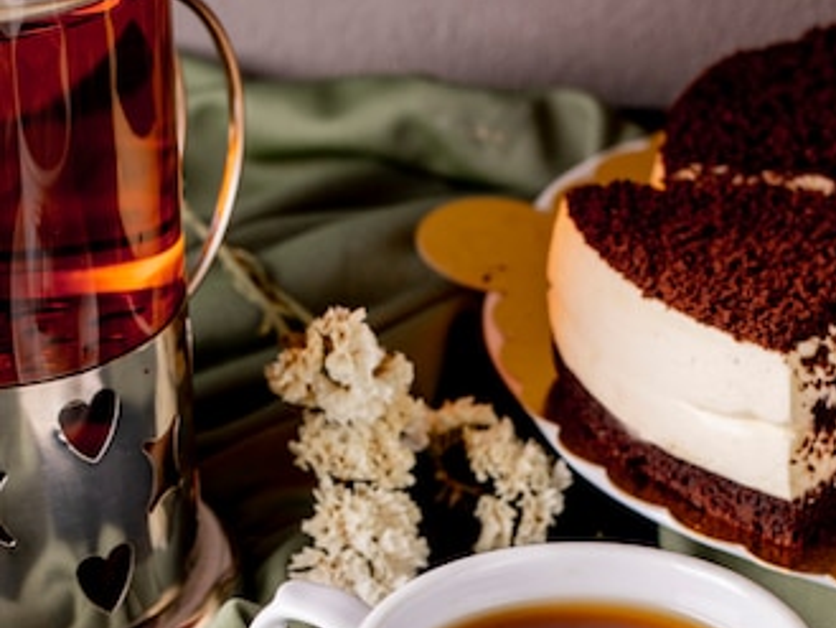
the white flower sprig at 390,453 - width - 5.3 cm.
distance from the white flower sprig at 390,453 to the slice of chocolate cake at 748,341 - 9.1 cm.
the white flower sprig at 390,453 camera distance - 85.5 cm.
